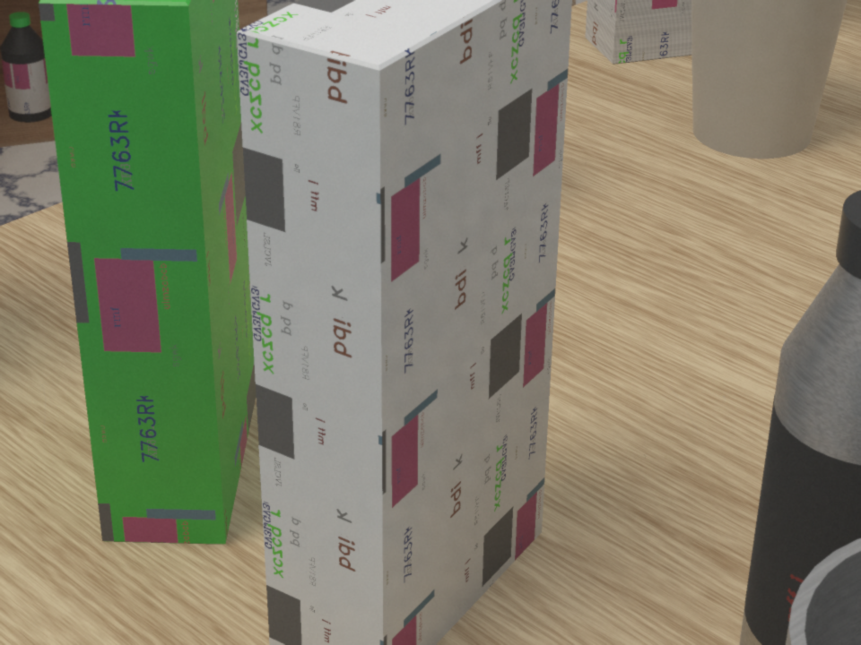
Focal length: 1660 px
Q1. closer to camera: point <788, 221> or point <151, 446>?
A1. point <151, 446>

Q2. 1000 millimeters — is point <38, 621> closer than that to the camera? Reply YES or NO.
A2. YES

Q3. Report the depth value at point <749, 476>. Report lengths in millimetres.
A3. 551 millimeters

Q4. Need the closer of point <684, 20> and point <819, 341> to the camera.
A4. point <819, 341>

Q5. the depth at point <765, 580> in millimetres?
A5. 450 millimeters

